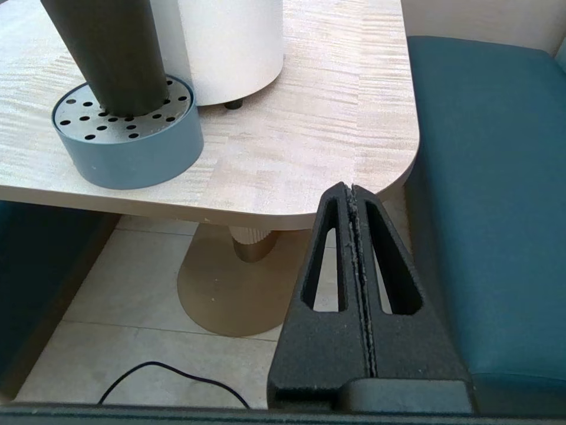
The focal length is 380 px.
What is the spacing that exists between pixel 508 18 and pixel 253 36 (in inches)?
51.45

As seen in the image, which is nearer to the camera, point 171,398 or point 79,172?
point 79,172

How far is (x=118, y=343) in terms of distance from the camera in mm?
1004

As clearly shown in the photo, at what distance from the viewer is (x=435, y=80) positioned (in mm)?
1089

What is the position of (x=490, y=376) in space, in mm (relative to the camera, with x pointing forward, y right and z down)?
(516, 299, 238)

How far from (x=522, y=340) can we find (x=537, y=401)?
0.109 metres

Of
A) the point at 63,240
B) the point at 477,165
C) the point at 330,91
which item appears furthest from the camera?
the point at 63,240

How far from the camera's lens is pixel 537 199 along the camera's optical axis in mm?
736

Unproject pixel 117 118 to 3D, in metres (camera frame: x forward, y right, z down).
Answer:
(0.335, -0.142, -0.081)

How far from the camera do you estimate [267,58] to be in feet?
1.372

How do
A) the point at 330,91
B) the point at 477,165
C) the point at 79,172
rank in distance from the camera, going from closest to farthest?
the point at 79,172 < the point at 330,91 < the point at 477,165

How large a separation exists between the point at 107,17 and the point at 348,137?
0.233 metres

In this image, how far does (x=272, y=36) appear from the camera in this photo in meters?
0.408

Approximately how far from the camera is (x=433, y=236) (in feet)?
2.461

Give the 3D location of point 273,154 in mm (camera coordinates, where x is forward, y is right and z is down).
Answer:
(373, -9, -56)

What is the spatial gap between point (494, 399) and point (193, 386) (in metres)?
0.672

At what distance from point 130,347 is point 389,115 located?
89.6 centimetres

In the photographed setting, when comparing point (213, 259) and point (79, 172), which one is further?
point (213, 259)

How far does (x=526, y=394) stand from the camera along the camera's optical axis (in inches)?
21.21

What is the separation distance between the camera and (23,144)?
40.3 cm

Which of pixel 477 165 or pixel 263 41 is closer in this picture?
pixel 263 41

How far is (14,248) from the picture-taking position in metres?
0.841

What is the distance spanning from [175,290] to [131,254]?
20.4 centimetres
